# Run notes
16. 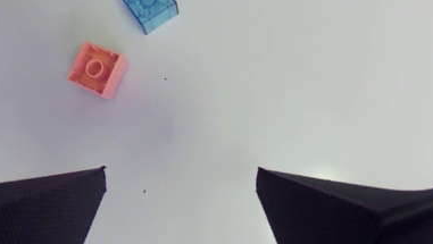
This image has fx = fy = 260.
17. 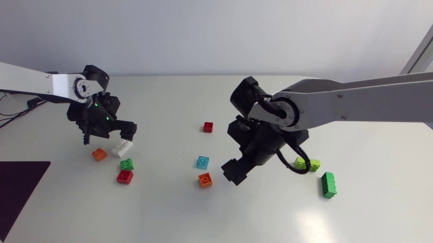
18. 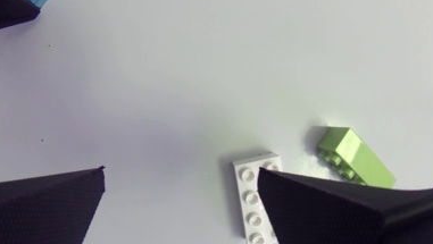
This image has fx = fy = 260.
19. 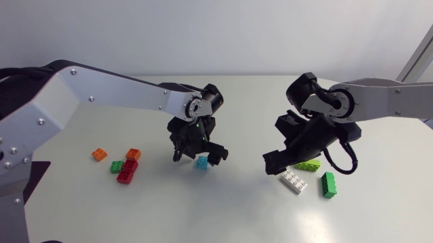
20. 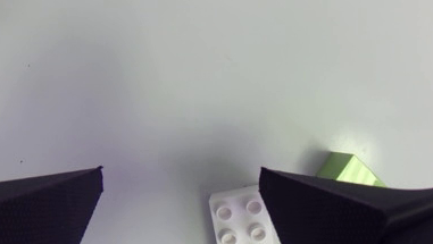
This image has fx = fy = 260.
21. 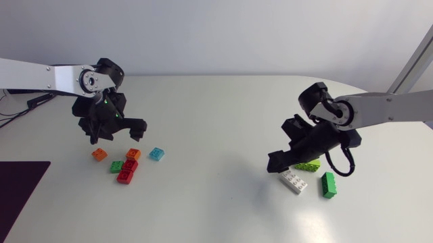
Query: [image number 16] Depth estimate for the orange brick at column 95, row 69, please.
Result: 6.6 in
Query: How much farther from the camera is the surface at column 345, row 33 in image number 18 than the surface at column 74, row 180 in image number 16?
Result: 4.2 in
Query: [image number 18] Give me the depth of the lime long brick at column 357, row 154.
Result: 6.1 in
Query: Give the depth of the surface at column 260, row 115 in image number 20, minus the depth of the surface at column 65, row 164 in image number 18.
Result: -0.9 in
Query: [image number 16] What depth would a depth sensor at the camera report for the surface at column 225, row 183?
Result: 7.3 in
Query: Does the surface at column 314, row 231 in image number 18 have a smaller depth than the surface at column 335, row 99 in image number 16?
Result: yes
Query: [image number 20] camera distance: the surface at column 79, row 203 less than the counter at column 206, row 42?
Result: yes
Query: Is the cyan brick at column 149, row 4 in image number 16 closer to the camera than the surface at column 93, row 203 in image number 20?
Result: no
